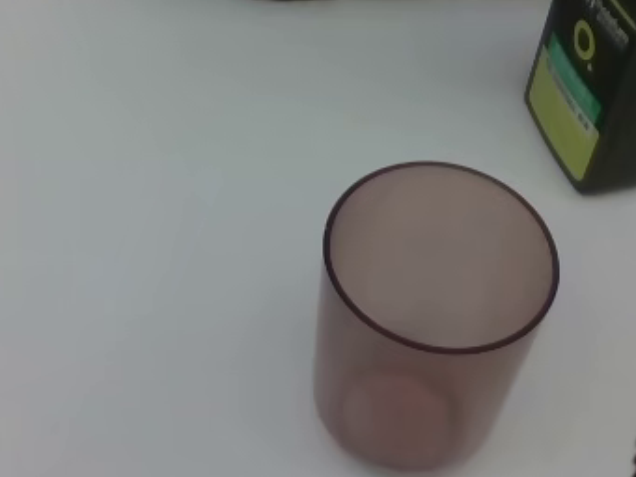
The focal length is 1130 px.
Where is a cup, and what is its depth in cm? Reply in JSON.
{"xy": [441, 261], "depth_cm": 37.9}
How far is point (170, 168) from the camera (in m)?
0.467
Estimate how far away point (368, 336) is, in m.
0.319
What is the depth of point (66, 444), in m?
0.384
